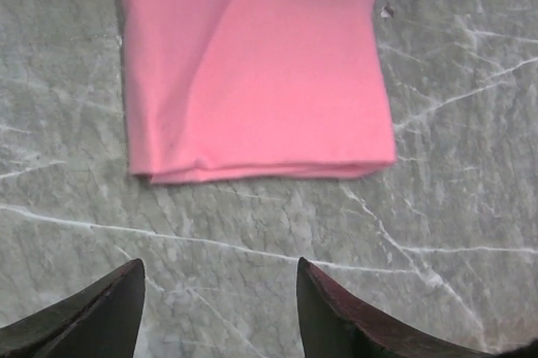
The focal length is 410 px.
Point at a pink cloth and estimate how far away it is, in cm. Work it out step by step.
Position in the image: (253, 77)
Endpoints: (125, 79), (380, 71)
Size in the image = sqrt((380 - 125)**2 + (79 - 71)**2) = 255 px
Actual size ~ 18.5 cm
Depth = focal length * actual size / size in the image = 410 * 18.5 / 255 = 29.7 cm
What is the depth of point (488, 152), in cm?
37.4
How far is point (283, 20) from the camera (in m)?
0.284
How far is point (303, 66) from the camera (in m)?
0.287
